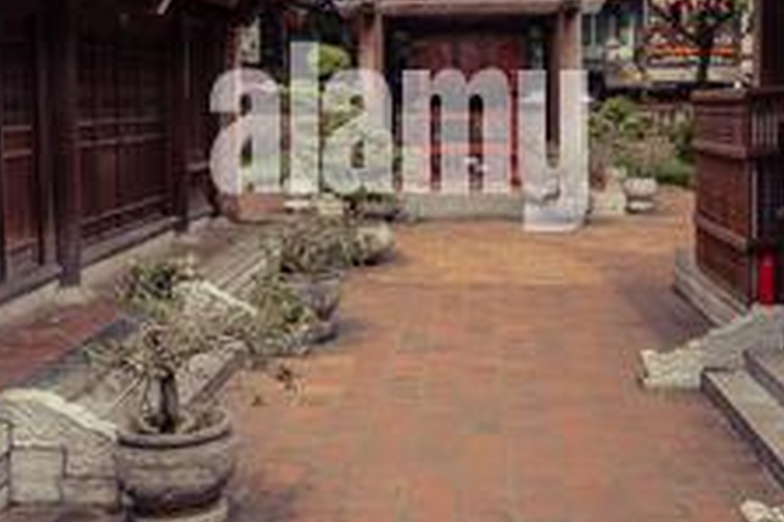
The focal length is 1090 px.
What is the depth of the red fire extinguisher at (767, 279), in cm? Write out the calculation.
Edges: (766, 252), (766, 305)
Real size ≈ 39.9 cm
Apparent size = 305 − 252 = 53 px
Depth = focal length × real size ÷ apparent size = 1090 × 39.9 ÷ 53 = 820.6 cm
